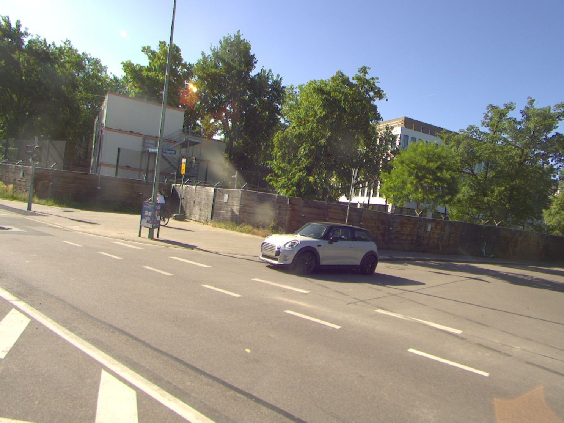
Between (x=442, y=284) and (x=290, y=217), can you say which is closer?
(x=442, y=284)

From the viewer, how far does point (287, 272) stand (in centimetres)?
981

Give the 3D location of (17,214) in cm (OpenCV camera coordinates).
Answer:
(-1159, 12, 1738)

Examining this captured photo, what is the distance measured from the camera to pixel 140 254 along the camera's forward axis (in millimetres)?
10195

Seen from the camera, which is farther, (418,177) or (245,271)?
(418,177)

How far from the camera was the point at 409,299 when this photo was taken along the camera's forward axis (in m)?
8.07

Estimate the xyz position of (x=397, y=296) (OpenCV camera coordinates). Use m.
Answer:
(2.61, 1.85, 8.27)

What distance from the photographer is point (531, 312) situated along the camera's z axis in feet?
27.3

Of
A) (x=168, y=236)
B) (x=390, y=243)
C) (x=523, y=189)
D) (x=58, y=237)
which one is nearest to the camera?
(x=58, y=237)

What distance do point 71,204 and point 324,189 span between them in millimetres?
14984

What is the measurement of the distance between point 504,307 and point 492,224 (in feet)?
87.5

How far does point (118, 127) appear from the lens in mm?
31748

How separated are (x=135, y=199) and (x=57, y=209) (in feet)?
17.0

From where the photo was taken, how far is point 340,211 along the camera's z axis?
2031cm

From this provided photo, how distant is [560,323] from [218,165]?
44.1 meters

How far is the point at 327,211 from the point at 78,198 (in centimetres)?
1580

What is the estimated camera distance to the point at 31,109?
4606cm

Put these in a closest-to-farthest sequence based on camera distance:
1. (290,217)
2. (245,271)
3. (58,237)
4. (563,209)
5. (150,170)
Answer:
1. (245,271)
2. (58,237)
3. (290,217)
4. (150,170)
5. (563,209)

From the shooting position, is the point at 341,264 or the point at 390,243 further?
the point at 390,243

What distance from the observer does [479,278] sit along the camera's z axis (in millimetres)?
13934

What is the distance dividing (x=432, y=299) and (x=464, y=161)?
26898 millimetres

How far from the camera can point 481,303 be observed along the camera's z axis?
8715 millimetres

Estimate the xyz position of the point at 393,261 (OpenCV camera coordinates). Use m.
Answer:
(5.17, 2.26, 17.02)
